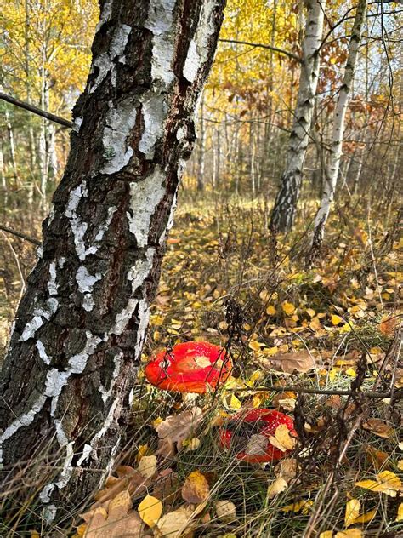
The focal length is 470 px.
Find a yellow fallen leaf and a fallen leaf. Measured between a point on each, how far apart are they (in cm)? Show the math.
Yellow fallen leaf: pixel (174, 522), depth: about 61.9 cm
Fallen leaf: pixel (122, 484), depth: about 71.4 cm
Difference across the image: about 8.5 cm
Depth difference = 71.4 - 61.9 = 9.5 cm
Total distance = sqrt(difference across the image^2 + depth difference^2) = sqrt(8.5^2 + 9.5^2) = 12.7 cm
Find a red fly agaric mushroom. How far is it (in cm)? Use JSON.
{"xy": [190, 368], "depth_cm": 85.0}
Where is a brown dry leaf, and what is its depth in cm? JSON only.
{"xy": [114, 519], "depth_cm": 63.3}
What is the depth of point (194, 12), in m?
0.60
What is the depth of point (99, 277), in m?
0.65
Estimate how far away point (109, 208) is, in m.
0.64
